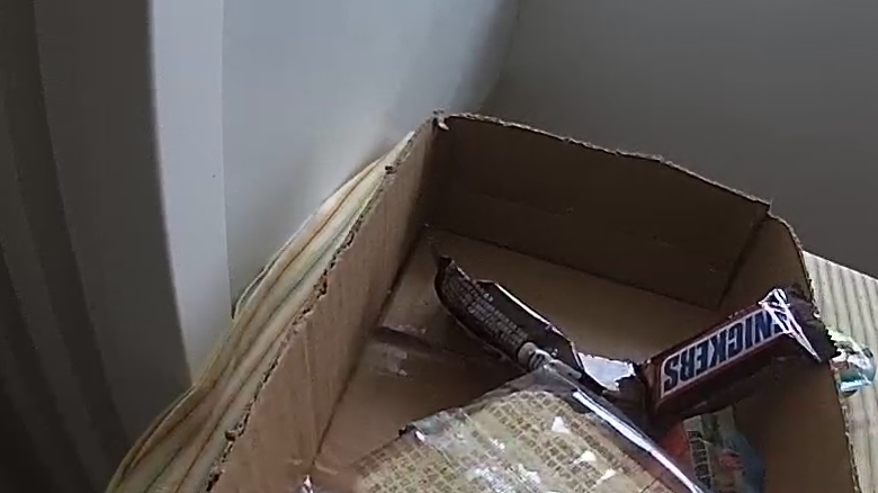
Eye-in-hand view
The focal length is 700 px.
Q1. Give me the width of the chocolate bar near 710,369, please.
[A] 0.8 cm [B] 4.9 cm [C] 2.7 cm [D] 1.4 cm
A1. [C] 2.7 cm

